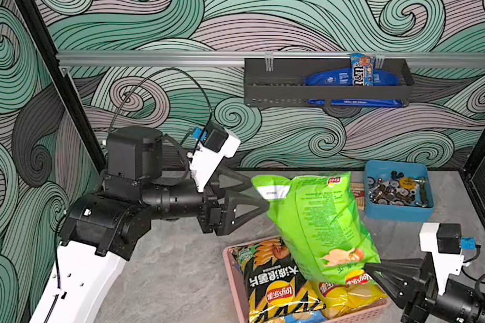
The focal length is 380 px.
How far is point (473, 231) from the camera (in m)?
1.086
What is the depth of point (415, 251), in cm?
104.4
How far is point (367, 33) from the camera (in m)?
0.943
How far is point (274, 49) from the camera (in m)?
0.974
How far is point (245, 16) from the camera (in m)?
0.914
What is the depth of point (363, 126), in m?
1.164
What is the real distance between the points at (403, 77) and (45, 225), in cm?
97.0
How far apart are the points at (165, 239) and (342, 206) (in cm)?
68.9
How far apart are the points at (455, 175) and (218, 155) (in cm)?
97.0
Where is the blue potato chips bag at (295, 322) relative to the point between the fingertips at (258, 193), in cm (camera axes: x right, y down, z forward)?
7.5, 28.5, 25.2
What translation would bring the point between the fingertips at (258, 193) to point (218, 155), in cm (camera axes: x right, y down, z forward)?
-5.4, -5.0, -8.1
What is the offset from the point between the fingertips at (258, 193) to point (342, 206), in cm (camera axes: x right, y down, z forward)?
11.4, 2.0, -10.0
